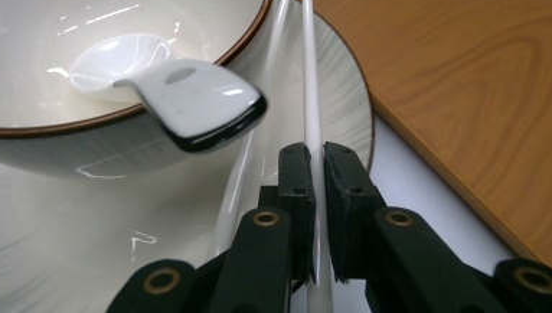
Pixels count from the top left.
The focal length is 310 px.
Prompt: Give me the depth of the white spoon at <193, 104>. Answer in cm. Digits only.
Response: 5.4

Prompt: Distance of the plate at <345, 101> from the lens in cm? Digits only.
Response: 13.7

Prompt: Please tell me the depth of the surface at <144, 206> as seen from the camera. Answer in cm. Digits only.
Response: 13.2

Prompt: The surface at <483, 214> or the surface at <312, 150>: which one is nearer the camera?
Response: surface at <312, 150>

